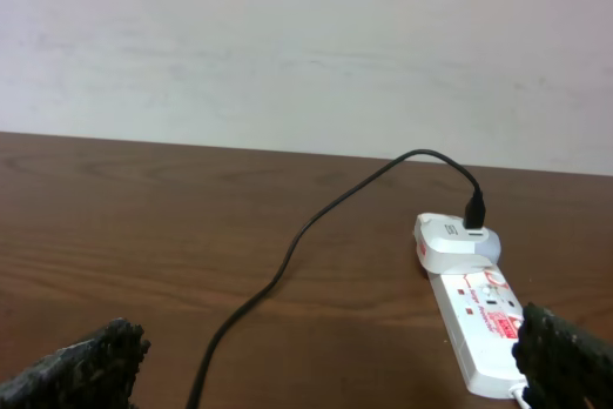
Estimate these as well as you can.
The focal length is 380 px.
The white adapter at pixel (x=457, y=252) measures 6.5 cm across.
